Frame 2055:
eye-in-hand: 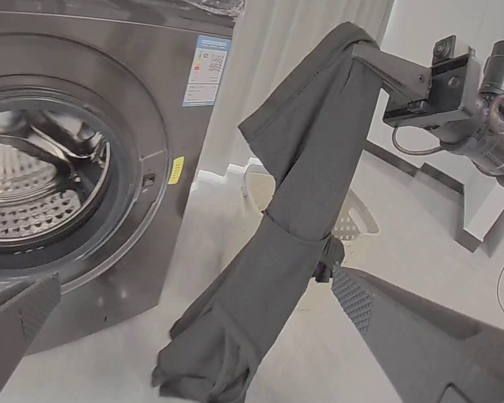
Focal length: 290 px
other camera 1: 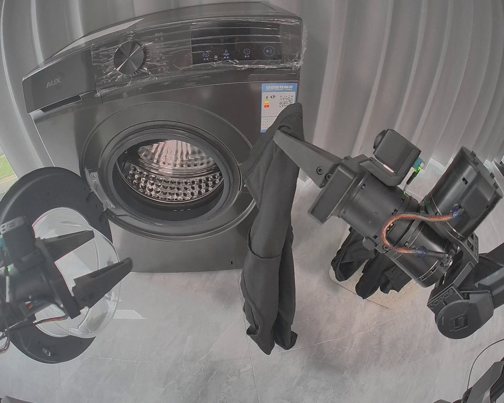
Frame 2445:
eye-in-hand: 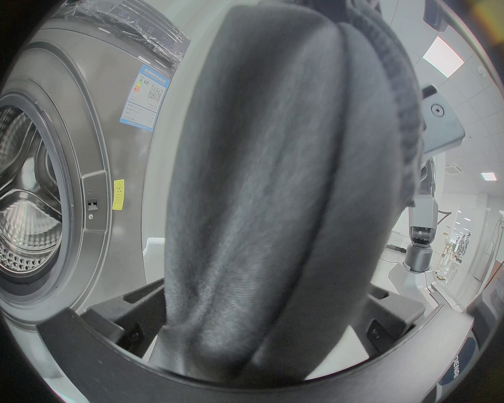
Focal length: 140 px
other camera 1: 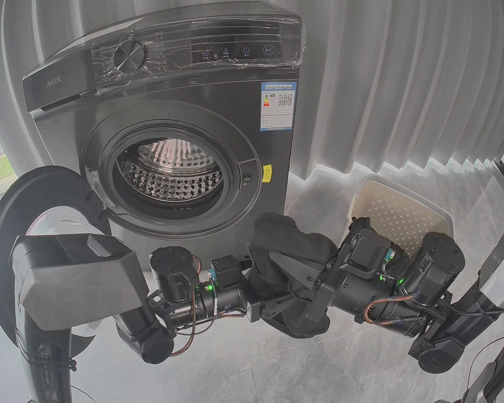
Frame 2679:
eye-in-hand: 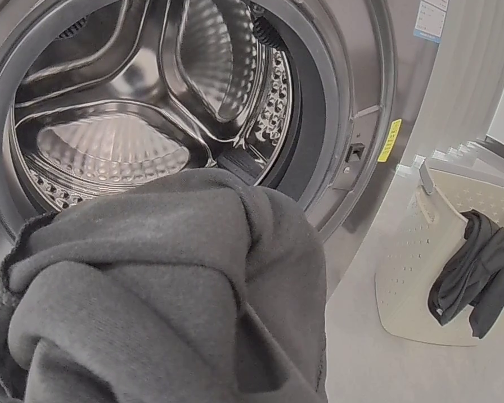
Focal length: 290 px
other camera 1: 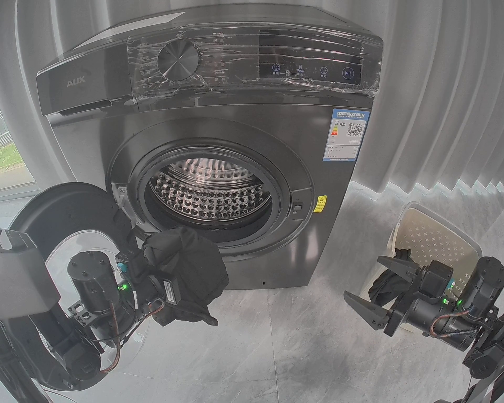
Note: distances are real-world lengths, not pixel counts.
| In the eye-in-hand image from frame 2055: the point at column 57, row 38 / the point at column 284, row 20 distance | 112.9 cm |
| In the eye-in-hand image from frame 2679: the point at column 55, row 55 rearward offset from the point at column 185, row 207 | 26.7 cm |
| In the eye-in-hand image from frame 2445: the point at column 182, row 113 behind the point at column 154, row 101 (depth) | 49.6 cm |
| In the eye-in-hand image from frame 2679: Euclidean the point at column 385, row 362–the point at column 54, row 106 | 83.8 cm |
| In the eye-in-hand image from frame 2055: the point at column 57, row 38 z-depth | 22.4 cm |
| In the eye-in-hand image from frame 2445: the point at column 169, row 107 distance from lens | 57.4 cm |
